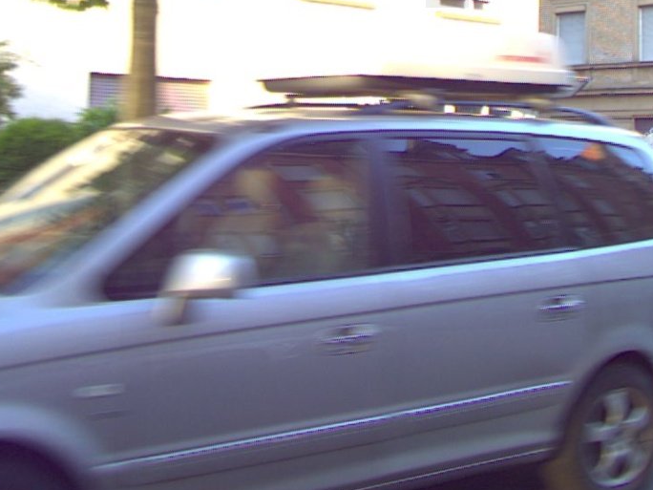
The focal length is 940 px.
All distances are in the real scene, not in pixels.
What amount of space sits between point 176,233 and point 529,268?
5.21 feet

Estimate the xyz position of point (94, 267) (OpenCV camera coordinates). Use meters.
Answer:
(-0.75, 0.07, 2.99)

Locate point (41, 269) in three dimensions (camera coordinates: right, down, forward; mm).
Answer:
(-945, 78, 3086)

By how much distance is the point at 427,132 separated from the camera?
405 cm

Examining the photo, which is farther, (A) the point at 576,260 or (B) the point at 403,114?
(A) the point at 576,260

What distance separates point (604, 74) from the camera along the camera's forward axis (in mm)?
34544

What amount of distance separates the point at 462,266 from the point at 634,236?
1091 millimetres

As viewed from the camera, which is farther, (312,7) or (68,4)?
(312,7)

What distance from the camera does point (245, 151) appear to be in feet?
11.3

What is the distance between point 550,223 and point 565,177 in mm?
537

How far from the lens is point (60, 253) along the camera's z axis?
2.95 metres

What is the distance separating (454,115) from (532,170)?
1.41ft

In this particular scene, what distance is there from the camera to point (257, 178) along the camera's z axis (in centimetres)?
444

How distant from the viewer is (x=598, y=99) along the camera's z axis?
34.8m

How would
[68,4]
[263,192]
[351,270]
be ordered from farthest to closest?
[68,4] → [263,192] → [351,270]

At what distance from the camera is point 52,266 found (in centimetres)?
295

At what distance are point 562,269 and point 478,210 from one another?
1.40 feet

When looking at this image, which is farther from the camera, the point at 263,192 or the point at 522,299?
the point at 263,192

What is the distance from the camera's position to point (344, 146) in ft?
12.3

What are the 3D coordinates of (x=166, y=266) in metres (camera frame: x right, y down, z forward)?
(-0.52, 0.06, 3.04)

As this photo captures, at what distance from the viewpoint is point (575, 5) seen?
35.0m

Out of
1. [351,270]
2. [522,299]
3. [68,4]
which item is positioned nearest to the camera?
[351,270]

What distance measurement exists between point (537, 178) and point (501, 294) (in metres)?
0.63
